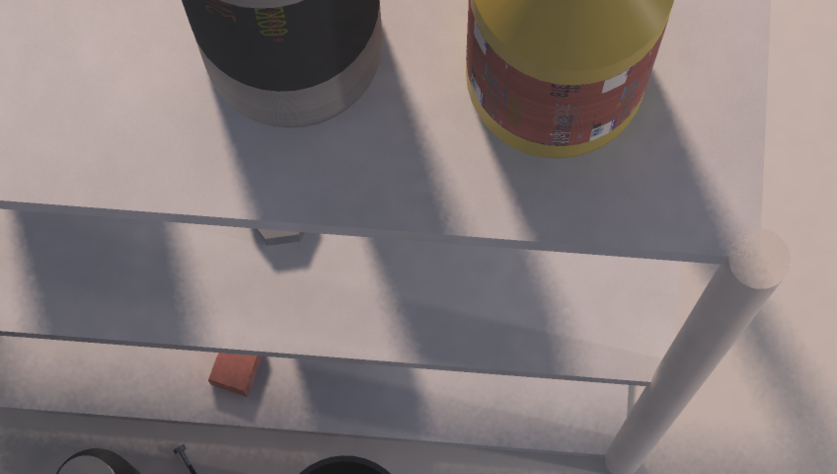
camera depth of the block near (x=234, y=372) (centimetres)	113.7
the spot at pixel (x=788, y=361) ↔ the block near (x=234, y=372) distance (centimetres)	31.3
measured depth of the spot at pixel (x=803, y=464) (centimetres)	115.2
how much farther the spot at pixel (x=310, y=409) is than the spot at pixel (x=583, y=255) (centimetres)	23.4
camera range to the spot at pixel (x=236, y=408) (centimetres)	115.0
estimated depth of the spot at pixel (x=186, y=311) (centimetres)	91.2
